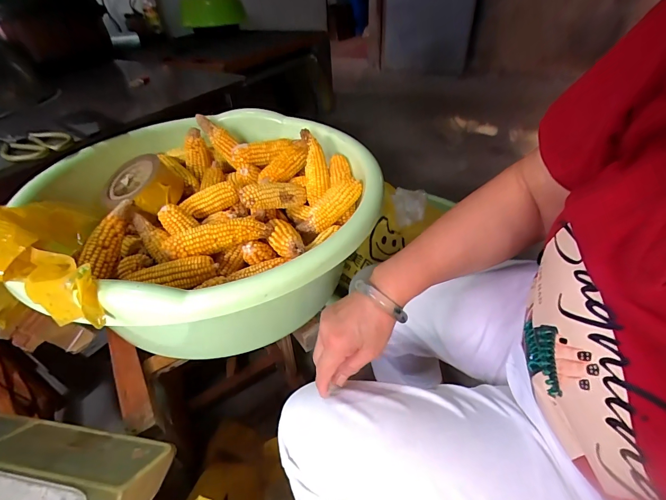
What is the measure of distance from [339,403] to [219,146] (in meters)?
0.59

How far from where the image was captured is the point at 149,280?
19.24 inches

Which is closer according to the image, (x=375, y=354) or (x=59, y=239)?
(x=375, y=354)

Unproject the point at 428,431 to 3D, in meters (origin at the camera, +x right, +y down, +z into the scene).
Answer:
(0.092, 0.174, 0.339)

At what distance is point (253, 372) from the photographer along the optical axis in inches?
37.09

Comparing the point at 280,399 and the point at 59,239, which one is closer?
the point at 59,239

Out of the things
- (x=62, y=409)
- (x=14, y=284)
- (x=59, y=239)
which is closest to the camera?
(x=14, y=284)

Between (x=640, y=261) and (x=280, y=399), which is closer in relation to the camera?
(x=640, y=261)

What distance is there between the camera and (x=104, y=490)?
0.36 metres

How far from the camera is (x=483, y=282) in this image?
1.511 feet

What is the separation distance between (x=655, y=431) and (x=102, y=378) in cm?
119.1

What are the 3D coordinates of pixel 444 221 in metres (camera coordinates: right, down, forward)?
(0.122, -0.032, 0.387)

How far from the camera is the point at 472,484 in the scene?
292 millimetres

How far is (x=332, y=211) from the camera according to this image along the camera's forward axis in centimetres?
57.7

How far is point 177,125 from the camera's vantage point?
0.74 metres

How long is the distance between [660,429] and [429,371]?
0.55 metres

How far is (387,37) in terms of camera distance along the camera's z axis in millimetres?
2211

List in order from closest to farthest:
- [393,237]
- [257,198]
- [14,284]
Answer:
[14,284] < [257,198] < [393,237]

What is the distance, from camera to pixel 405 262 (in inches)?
14.70

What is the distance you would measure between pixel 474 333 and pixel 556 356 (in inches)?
9.03

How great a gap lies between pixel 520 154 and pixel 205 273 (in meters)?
2.08

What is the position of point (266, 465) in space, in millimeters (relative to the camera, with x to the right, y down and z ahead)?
(-125, 400, 657)

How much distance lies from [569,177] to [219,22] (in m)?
1.65
